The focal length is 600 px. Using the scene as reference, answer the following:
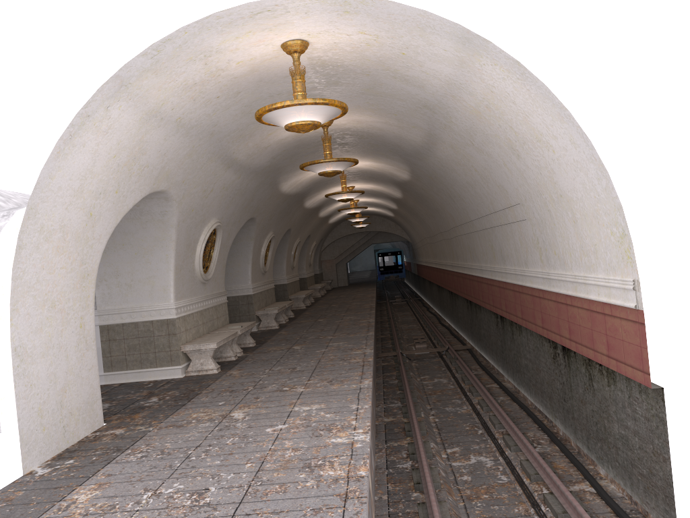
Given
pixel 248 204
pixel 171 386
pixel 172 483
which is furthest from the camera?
pixel 248 204

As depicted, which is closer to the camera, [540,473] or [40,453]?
[40,453]

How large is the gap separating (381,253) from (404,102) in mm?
38530

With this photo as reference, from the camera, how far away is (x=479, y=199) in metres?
10.7

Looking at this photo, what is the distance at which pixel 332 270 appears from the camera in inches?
1413

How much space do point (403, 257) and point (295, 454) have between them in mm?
41884

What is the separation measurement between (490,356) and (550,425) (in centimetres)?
490

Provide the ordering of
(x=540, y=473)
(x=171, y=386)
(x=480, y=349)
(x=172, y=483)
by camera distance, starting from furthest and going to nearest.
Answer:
(x=480, y=349) > (x=171, y=386) > (x=540, y=473) > (x=172, y=483)

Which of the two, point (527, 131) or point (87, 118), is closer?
point (87, 118)

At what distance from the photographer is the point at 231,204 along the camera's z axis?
11810mm

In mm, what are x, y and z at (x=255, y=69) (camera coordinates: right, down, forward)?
(-1037, -2196, 6942)

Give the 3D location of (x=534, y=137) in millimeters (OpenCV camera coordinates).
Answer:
(1986, -1278, 6278)

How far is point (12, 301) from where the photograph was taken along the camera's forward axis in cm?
544

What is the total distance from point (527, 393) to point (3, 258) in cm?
818

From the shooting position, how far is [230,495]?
14.5ft

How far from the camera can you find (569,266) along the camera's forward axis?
273 inches

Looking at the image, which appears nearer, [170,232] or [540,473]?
[540,473]

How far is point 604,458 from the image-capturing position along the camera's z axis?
675 centimetres

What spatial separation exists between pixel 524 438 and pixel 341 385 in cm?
239

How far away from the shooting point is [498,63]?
5.46 metres

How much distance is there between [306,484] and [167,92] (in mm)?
4235

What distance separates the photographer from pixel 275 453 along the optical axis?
5.31 metres

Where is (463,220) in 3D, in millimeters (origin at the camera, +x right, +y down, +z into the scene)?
(2670, -860, 13492)
